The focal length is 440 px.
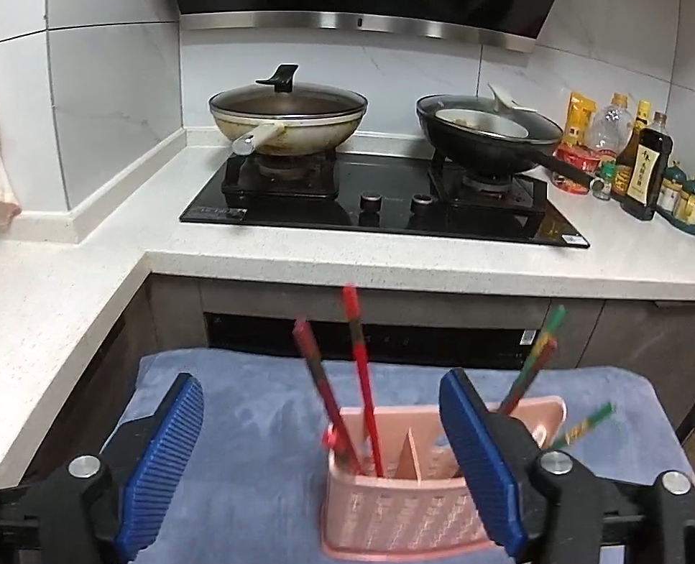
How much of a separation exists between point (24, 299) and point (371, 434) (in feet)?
1.69

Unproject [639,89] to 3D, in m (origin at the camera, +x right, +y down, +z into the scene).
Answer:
(0.891, -0.559, 1.025)

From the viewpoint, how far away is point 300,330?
27.4 centimetres

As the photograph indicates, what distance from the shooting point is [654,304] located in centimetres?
71.7

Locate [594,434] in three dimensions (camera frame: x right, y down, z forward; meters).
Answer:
(0.304, 0.189, 0.461)

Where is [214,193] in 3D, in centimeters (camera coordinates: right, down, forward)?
(-25.8, -17.1, 82.2)

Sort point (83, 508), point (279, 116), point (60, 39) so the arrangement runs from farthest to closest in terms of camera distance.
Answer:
point (279, 116)
point (60, 39)
point (83, 508)

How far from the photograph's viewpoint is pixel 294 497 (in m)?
0.39

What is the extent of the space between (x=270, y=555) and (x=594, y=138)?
124.8 centimetres

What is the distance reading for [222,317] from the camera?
2.383ft

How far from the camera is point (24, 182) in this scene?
0.58m

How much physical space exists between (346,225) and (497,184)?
372 millimetres

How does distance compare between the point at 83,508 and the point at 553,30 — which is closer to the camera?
the point at 83,508

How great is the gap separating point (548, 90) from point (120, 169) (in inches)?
43.03

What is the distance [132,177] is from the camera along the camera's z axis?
2.666ft

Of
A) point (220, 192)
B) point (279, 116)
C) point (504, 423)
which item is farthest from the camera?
point (220, 192)

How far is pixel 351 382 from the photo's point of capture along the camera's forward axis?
0.52m

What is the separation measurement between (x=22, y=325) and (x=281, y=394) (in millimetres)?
350

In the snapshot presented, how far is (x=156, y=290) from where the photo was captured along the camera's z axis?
0.69 meters

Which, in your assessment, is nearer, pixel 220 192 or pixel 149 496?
pixel 149 496

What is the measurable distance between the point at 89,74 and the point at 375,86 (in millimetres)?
704

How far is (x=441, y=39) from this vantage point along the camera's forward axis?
0.99m

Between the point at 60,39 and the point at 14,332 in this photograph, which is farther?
the point at 60,39
